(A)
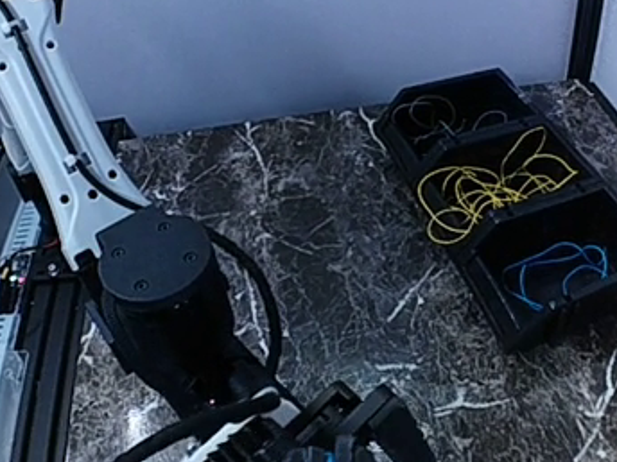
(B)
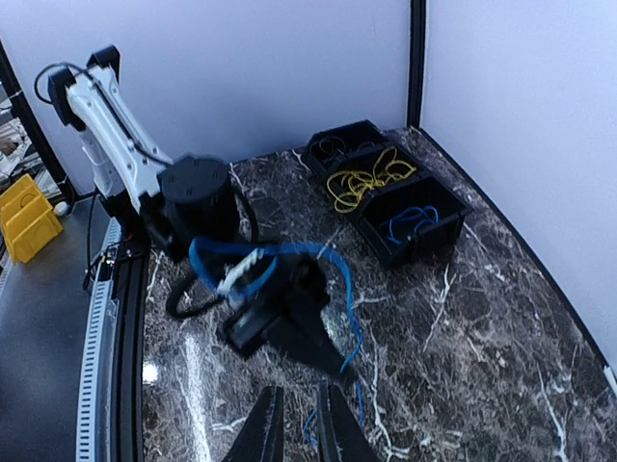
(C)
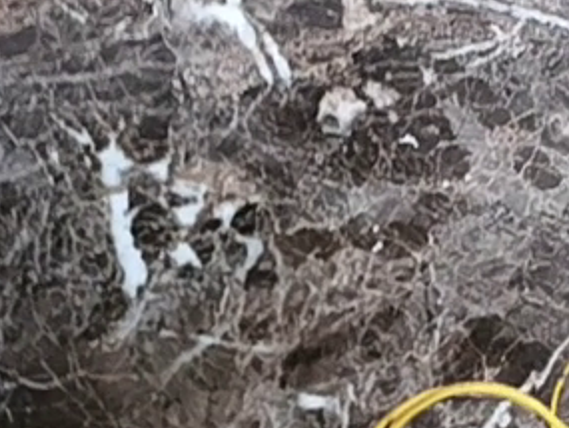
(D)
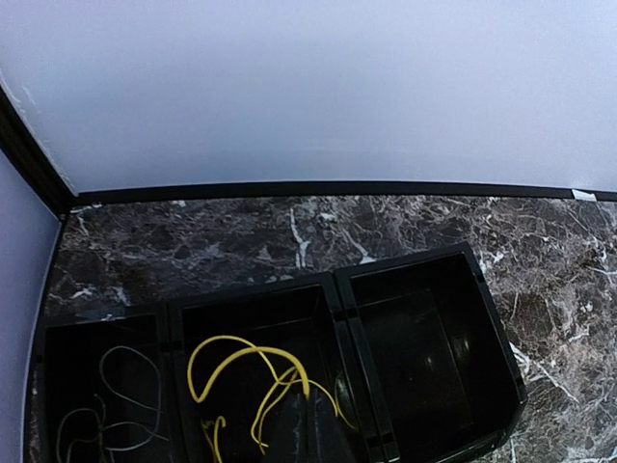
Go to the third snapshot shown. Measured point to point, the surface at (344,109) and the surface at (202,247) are 0.06 meters apart.
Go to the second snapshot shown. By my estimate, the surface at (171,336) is 0.49 meters from the camera.
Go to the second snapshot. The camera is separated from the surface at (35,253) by 0.66 meters.
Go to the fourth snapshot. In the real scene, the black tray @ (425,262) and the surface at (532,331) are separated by 0.18 meters, point to point.
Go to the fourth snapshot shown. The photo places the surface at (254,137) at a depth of 0.34 meters.
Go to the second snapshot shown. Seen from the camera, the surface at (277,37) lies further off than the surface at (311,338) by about 0.43 meters.
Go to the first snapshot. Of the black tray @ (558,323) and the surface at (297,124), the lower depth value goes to the black tray @ (558,323).
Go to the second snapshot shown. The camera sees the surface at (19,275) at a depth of 0.62 meters.
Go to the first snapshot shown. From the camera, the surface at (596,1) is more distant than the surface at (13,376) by 0.22 meters.
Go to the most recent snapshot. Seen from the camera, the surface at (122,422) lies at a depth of 0.23 meters.
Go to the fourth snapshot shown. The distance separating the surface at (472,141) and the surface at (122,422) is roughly 0.47 meters.
